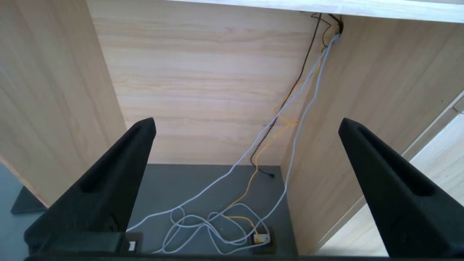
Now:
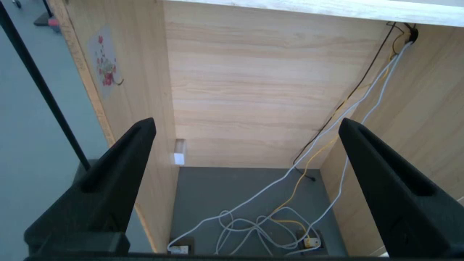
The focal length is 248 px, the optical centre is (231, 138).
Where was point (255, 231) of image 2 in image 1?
[205, 227]
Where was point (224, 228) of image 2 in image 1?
[174, 223]
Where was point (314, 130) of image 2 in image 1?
[265, 125]
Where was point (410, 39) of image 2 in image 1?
[339, 32]
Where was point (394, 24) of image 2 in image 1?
[319, 16]
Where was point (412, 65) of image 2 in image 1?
[339, 57]
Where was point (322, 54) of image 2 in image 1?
[256, 47]
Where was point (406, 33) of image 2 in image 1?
[334, 26]
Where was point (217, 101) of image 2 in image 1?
[161, 96]
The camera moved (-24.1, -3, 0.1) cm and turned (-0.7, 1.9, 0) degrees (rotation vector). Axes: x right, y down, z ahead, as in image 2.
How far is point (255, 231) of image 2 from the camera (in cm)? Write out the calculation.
Same point in image 1: (205, 227)
Lens distortion: small
With the camera's turn undone = (205, 227) rotated by (0.7, -1.9, 0) degrees = (197, 224)
Parallax in x = 197 − 255 = -58 px
Pixels from centre = 197 − 231 = -34 px
Depth = (focal length × move right − pixels from centre × move ahead) ÷ parallax = (248 × (-24.1) − (-34) × 0.1) ÷ (-58) = (-5976.8 − (-3.4)) ÷ (-58) = -5973.4 ÷ (-58) = 103.0 cm
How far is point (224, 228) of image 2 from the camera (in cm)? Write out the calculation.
Same point in image 1: (174, 223)
Lens distortion: small
With the camera's turn undone = (174, 223) rotated by (0.7, -1.9, 0) degrees = (166, 220)
Parallax in x = 166 − 224 = -58 px
Pixels from centre = 166 − 231 = -65 px
Depth = (focal length × move right − pixels from centre × move ahead) ÷ parallax = (248 × (-24.1) − (-65) × 0.1) ÷ (-58) = (-5976.8 − (-6.5)) ÷ (-58) = -5970.3 ÷ (-58) = 102.9 cm
